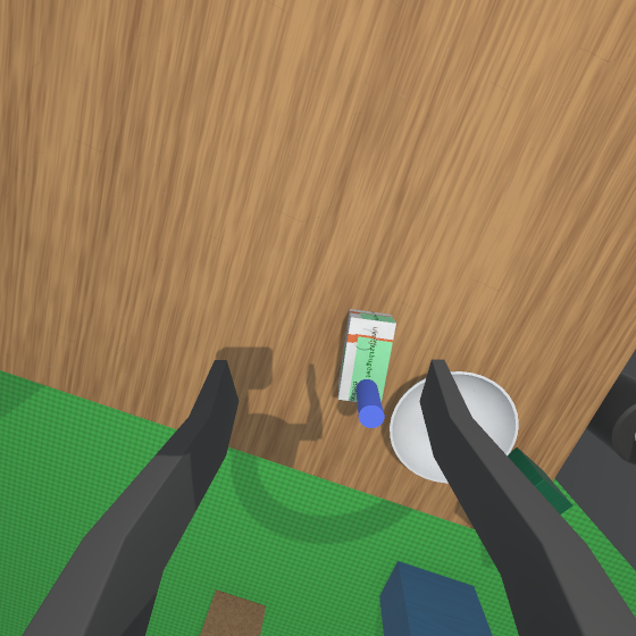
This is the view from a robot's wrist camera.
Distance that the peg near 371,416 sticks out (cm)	5.8
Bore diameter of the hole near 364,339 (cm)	2.4
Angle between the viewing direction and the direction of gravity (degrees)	15
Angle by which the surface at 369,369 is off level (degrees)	0
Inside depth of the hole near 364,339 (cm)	0.4
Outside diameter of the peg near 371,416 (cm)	2.4
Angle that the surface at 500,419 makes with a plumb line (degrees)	43
